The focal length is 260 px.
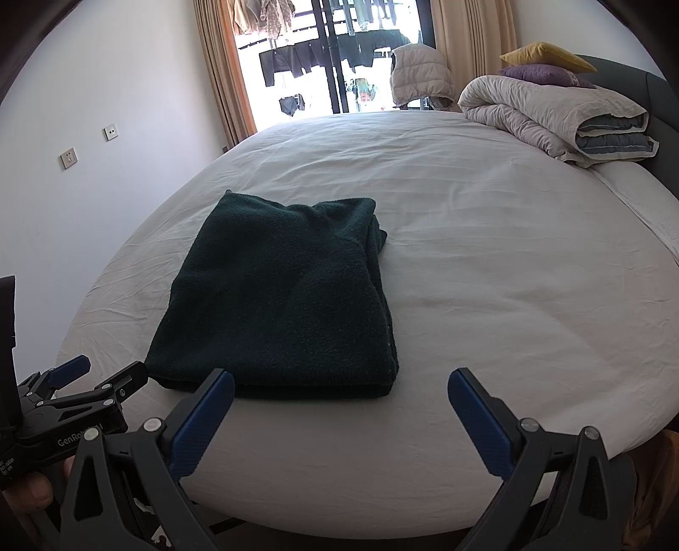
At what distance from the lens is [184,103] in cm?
133.7

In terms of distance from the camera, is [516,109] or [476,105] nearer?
[516,109]

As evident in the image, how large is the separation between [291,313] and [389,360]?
105 millimetres

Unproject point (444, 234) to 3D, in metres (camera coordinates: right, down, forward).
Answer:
(0.141, -0.079, 0.329)

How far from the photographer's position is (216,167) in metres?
0.759

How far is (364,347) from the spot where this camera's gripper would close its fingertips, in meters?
0.085

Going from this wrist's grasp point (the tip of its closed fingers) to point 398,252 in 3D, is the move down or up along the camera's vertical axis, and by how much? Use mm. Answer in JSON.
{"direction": "up", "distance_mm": 85}

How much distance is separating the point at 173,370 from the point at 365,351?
181mm

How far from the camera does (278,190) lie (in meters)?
0.502

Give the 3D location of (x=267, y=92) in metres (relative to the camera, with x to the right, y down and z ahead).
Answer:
(-1.011, -2.750, 2.700)

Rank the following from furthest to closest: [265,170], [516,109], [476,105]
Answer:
[476,105]
[516,109]
[265,170]

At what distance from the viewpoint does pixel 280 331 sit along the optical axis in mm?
235

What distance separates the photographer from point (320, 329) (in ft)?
0.761

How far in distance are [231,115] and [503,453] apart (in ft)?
8.641

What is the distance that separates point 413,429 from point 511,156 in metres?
0.807

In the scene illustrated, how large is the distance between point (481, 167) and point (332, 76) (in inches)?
86.98

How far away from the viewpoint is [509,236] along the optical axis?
314mm

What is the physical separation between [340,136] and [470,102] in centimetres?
89.2

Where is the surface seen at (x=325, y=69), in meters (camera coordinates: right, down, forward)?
(-0.150, -2.099, 1.777)

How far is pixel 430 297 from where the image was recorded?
257mm

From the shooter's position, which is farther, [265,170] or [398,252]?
[265,170]

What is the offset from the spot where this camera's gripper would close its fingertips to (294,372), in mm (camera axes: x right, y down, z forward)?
(-39, 28, 73)

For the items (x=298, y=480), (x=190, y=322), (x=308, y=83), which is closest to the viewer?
(x=298, y=480)

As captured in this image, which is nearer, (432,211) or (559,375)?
(559,375)

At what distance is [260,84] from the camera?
257.5cm

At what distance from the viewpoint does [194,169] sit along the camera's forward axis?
1.629m

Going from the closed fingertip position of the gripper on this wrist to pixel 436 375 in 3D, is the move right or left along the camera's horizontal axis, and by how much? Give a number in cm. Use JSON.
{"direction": "right", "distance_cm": 7.8}
